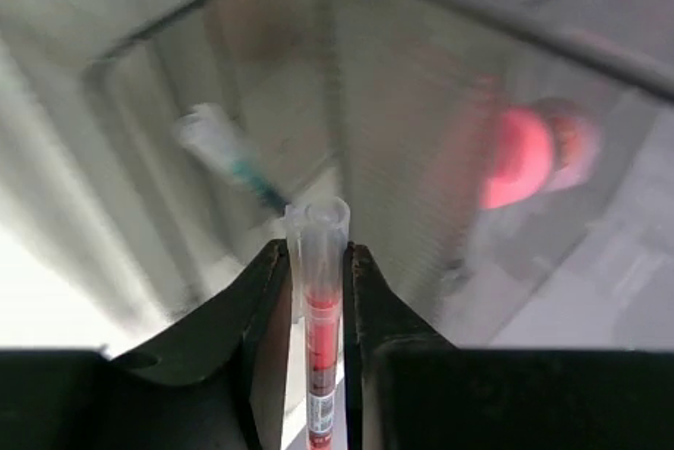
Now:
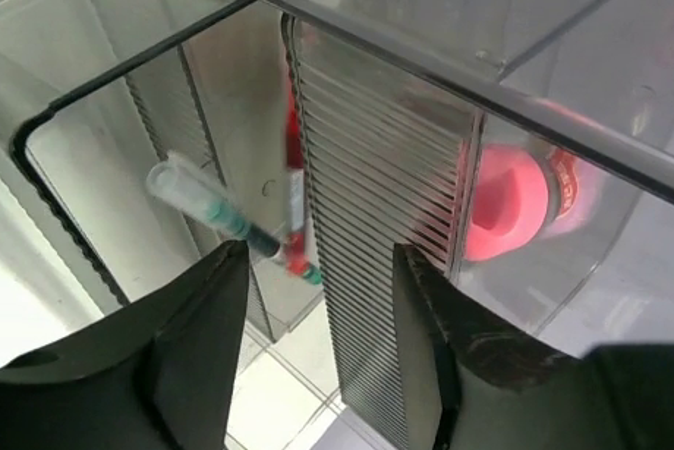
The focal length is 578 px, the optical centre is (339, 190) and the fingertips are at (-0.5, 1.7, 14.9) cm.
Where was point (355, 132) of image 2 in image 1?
[385, 77]
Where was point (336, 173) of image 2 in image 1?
[366, 117]
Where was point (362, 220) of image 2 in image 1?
[388, 164]
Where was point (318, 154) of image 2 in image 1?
[350, 98]
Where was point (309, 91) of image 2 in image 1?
[345, 37]
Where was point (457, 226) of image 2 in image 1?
[478, 166]
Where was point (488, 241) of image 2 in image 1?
[498, 188]
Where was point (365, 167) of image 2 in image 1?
[393, 111]
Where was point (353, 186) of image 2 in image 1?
[382, 130]
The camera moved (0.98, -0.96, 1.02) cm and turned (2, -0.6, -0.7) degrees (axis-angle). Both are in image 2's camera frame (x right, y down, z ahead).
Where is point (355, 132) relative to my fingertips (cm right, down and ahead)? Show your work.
Same point in image 1: (385, 77)
Lens distortion: small
With the camera's turn undone = (385, 77) rotated by (-2, 0.6, 0.7) degrees = (392, 98)
Shift in x = 392 − 355 = 37 px
Pixels from centre = 392 − 339 = 53 px
Depth = (focal length × move right − pixels from centre × move ahead) / shift = (578 × 0.98 − 53 × 1.02) / 37 = (566.44 − 54.06) / 37 = 512.38 / 37 = 13.8 cm
Right of the camera = (x − centre x) × depth / focal length = (355 − 339) × 13.8 / 578 = 0.4 cm
Down from the camera = (y − centre y) × depth / focal length = (132 − 190) × 13.8 / 578 = -1.4 cm
Offset = (right, down, depth) − fingertips = (0.4, -1.4, 13.8) − (-0.5, 1.7, 14.9) = (0.9, -3.1, -1.1) cm
Between the fingers? no
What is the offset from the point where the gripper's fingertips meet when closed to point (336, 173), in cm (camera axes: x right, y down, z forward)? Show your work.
Same point in image 1: (366, 117)
Lens distortion: small
With the camera's turn undone = (366, 117) rotated by (-2, 0.6, 0.7) degrees = (373, 138)
Shift in x = 373 − 336 = 37 px
Pixels from centre = 373 − 339 = 34 px
Depth = (focal length × move right − pixels from centre × move ahead) / shift = (578 × 0.98 − 34 × 1.02) / 37 = (566.44 − 34.68) / 37 = 531.76 / 37 = 14.4 cm
Right of the camera = (x − centre x) × depth / focal length = (336 − 339) × 14.4 / 578 = -0.1 cm
Down from the camera = (y − centre y) × depth / focal length = (173 − 190) × 14.4 / 578 = -0.4 cm
Offset = (right, down, depth) − fingertips = (-0.1, -0.4, 14.4) − (-0.5, 1.7, 14.9) = (0.4, -2.1, -0.5) cm
Between the fingers? maybe
